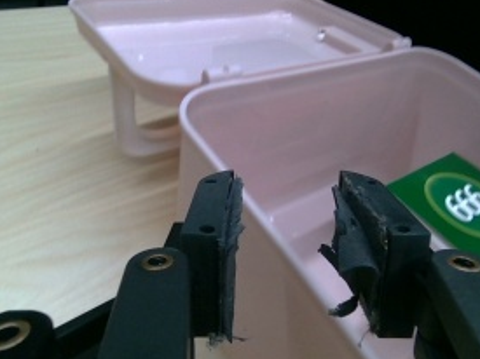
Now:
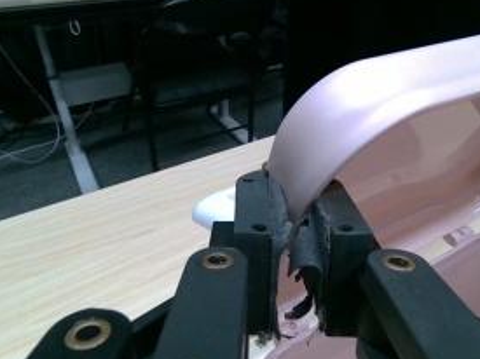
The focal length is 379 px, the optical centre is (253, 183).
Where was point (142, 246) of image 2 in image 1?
[54, 69]
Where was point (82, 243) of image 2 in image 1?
out of view
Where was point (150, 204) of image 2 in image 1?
[67, 34]
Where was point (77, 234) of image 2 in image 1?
out of view
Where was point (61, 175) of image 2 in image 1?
out of view
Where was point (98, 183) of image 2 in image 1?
hidden
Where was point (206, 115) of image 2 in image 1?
hidden
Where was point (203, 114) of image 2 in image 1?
hidden
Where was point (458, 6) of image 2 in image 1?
out of view
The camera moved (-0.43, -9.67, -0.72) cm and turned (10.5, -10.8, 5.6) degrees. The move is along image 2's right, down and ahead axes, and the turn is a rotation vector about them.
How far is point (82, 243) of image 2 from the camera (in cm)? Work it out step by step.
In image 1: out of view, so can't triangulate
Depth ≈ 43.2 cm
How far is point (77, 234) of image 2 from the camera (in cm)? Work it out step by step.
In image 1: out of view, so can't triangulate
Depth ≈ 44.2 cm
